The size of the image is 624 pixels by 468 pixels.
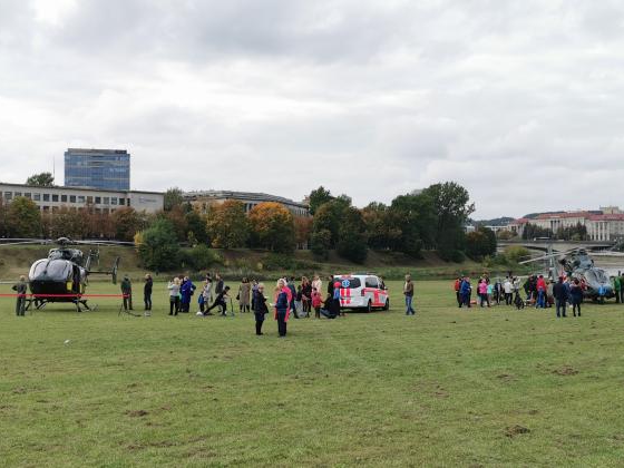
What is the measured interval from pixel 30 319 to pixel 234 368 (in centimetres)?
1564

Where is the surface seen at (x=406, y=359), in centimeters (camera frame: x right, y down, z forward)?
(225, 299, 1679)

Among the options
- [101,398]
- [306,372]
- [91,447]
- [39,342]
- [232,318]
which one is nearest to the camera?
[91,447]

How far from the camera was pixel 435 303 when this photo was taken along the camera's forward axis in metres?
39.1

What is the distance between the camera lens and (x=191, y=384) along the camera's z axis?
13.6m

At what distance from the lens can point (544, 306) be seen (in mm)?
35575

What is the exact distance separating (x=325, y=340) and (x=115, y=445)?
11.8 metres

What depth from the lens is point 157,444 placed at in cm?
954

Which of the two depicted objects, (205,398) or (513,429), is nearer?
(513,429)

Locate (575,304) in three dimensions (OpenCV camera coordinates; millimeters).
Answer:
(10867, 2920, 29014)

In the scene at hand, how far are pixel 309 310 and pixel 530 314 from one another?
31.4 ft

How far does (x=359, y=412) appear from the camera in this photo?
1130 centimetres

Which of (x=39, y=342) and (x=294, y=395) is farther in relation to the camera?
(x=39, y=342)

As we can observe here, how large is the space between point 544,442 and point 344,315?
68.7 ft

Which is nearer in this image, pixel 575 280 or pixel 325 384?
pixel 325 384

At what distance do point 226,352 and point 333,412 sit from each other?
7.21m

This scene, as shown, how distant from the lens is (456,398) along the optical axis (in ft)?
40.5

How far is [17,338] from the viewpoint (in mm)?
21092

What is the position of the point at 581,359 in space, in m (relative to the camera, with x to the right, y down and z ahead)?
(6.28, 2.93, 16.43)

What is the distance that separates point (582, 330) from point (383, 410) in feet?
44.4

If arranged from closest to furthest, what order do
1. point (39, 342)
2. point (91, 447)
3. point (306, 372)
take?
1. point (91, 447)
2. point (306, 372)
3. point (39, 342)

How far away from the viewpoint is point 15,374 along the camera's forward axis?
1463 cm

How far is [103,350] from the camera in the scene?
18430 mm
